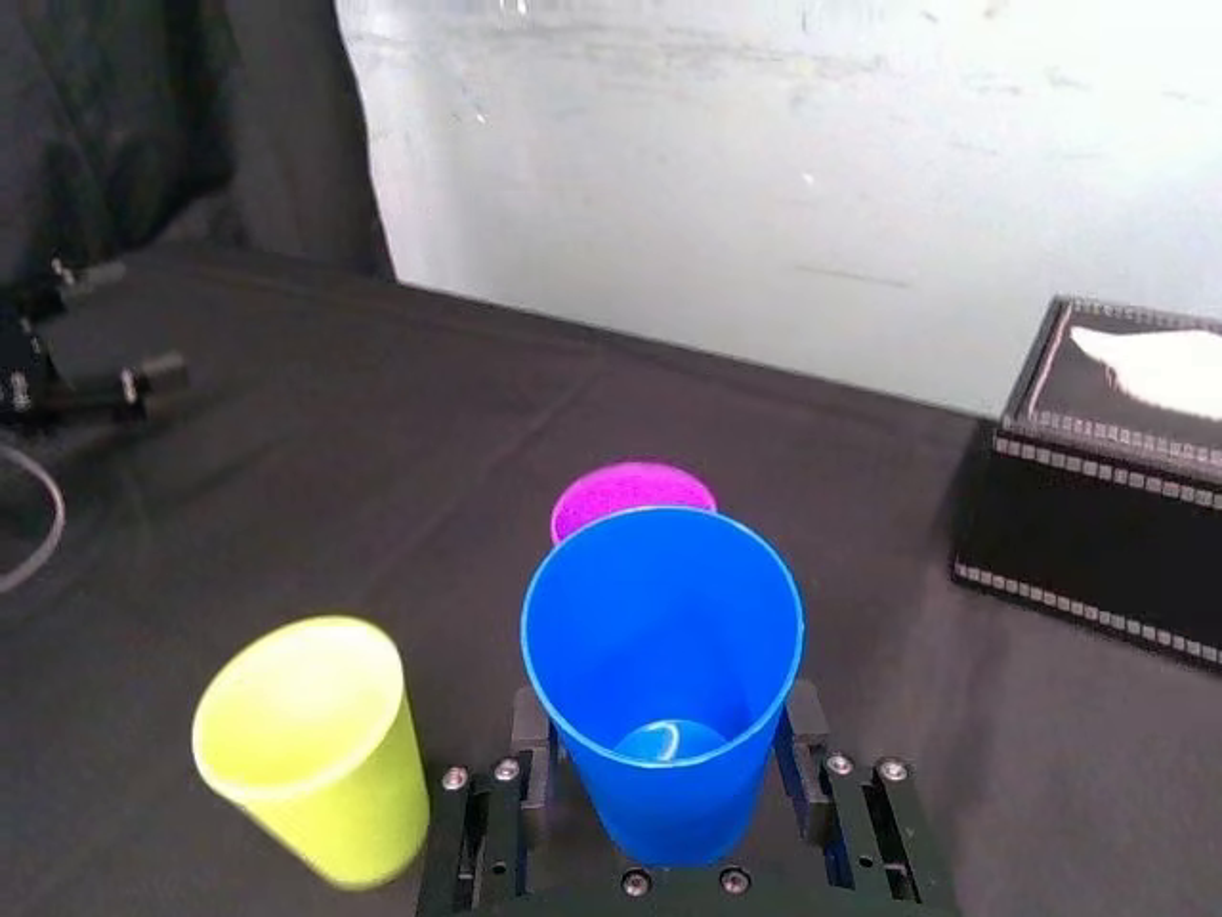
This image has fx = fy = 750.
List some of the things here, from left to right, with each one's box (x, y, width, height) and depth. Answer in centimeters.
- yellow cup: [193, 617, 237, 273]; 26.2 cm
- pink cup: [550, 462, 166, 82]; 31.9 cm
- black tissue box: [953, 298, 269, 369]; 29.5 cm

